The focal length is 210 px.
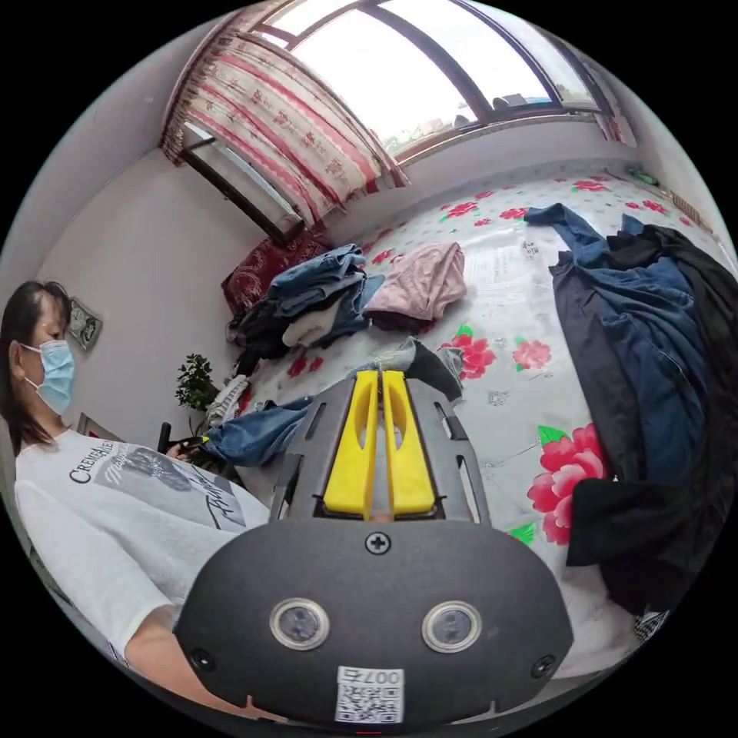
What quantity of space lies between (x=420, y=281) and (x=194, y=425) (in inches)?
96.41

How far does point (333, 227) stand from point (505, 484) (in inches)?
100.20

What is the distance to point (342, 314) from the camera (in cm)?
101.5

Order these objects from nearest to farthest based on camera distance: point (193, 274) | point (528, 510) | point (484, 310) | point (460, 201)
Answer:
point (528, 510) < point (484, 310) < point (460, 201) < point (193, 274)

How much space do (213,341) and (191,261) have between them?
0.970 metres

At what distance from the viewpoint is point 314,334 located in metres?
1.079

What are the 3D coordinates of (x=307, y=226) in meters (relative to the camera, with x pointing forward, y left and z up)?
(2.023, 0.708, 1.671)

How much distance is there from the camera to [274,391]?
1.236 metres

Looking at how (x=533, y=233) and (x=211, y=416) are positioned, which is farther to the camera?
(x=211, y=416)

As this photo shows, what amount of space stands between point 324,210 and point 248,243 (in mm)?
1166

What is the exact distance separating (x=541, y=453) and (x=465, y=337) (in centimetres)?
39.7

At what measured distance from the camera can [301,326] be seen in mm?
1035

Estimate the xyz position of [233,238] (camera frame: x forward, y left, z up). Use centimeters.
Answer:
(204.7, 170.5, 170.3)

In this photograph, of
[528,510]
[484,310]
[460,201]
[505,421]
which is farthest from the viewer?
[460,201]

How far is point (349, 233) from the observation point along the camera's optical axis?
6.665ft

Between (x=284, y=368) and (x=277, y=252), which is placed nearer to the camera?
(x=284, y=368)

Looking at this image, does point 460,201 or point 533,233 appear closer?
point 533,233

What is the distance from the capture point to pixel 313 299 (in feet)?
2.901

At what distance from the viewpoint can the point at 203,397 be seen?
1477 millimetres

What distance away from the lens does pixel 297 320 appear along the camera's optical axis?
1.047m

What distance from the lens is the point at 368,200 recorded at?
1657 mm

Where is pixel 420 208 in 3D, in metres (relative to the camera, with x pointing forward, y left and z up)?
(1.536, -0.437, 1.466)

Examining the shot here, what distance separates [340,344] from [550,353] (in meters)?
0.861
